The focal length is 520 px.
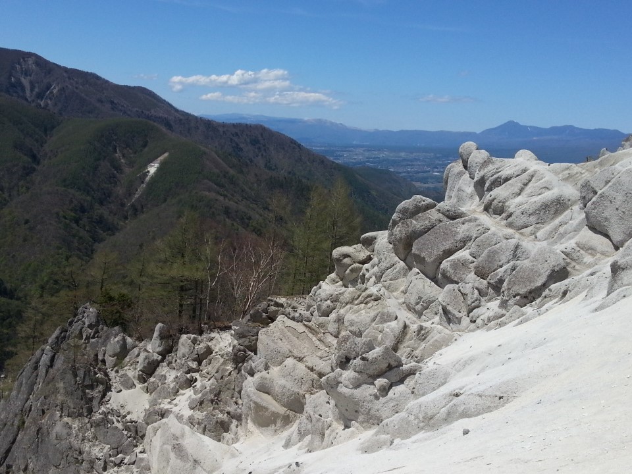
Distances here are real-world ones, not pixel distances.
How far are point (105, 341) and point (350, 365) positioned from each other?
14142 millimetres

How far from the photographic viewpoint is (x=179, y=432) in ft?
48.6

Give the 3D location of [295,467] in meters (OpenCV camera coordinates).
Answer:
(-0.44, 4.87, 11.11)

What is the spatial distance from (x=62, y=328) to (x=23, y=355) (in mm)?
12532

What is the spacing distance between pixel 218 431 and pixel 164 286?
14.5 meters

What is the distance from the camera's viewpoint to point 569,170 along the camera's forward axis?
17391 millimetres

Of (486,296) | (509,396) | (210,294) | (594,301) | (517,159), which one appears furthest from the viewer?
(210,294)

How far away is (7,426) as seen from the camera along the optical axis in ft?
64.4

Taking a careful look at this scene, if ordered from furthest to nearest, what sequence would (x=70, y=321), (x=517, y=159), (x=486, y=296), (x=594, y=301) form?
(x=70, y=321) → (x=517, y=159) → (x=486, y=296) → (x=594, y=301)

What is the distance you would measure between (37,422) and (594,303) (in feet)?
60.3

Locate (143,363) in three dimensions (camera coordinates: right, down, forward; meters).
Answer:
(-6.68, 4.89, 20.34)

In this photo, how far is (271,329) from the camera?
1714 cm

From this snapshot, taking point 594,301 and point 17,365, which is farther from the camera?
point 17,365

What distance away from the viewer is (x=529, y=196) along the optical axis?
1705 cm

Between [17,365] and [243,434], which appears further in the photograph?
[17,365]

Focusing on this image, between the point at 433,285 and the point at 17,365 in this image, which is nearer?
the point at 433,285

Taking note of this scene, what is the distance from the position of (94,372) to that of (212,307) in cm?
931

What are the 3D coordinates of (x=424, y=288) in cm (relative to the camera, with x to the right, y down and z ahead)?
(353, 169, 1711)

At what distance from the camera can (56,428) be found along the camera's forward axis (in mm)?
18453

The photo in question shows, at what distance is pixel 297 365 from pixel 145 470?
5435mm

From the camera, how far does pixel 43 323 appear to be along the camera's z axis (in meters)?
38.4

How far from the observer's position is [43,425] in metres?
18.6

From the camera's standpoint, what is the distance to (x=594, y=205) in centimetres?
1423
